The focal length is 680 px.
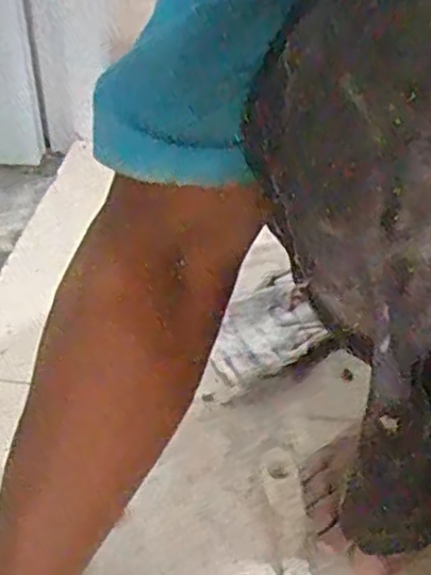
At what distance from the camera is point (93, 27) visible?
0.945 meters

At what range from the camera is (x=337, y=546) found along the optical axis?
437mm

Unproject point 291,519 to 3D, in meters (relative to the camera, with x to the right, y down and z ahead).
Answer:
(0.052, 0.157, 0.445)

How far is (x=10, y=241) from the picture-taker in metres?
0.792

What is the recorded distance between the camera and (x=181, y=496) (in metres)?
0.483

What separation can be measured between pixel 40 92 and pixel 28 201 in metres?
0.182

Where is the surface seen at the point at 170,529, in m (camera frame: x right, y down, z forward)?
(-0.031, 0.171, 0.459)

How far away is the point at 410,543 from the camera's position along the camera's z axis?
0.384 metres

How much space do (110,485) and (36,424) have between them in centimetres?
4.9

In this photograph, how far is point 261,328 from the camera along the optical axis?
0.579 m

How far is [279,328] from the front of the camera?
580mm

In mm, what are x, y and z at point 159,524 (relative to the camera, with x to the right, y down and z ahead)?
(-40, 168, 461)

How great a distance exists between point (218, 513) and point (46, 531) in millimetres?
177

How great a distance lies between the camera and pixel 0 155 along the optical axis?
44.54 inches

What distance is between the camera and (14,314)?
2.048ft

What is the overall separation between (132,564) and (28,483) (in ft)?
0.471
